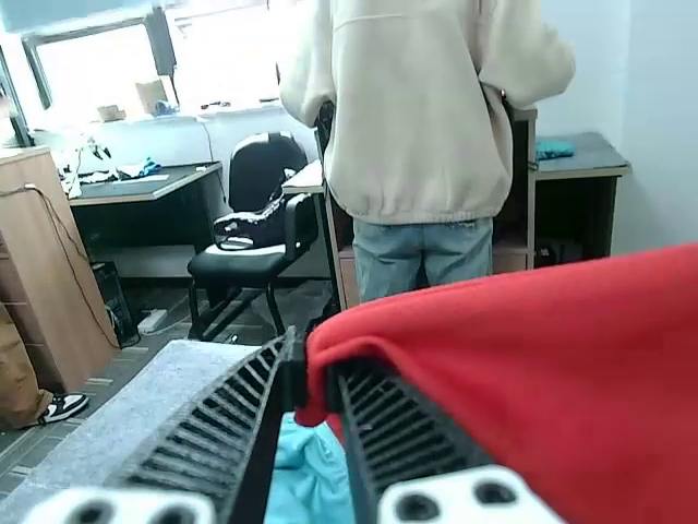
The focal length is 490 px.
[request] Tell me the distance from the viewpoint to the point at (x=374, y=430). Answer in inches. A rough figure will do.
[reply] Maybe 4in.
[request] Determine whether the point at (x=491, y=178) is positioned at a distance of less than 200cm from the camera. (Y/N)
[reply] Y
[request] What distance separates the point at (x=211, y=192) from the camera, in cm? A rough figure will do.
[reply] Approximately 257cm.
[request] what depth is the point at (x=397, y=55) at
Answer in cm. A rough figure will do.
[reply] Approximately 103cm.
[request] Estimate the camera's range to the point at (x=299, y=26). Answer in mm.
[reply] Estimated at 1151mm.
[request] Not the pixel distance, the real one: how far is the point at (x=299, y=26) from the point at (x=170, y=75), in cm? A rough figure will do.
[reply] ~158cm
